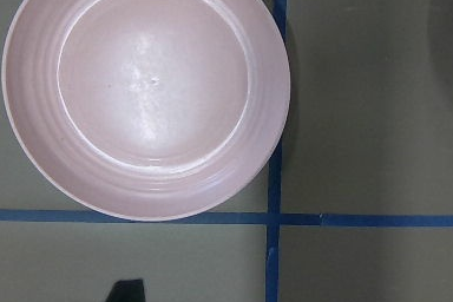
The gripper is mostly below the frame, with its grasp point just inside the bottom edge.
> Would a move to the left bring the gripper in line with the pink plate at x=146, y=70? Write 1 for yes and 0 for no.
1
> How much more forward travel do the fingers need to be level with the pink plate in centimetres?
Roughly 25.4 centimetres
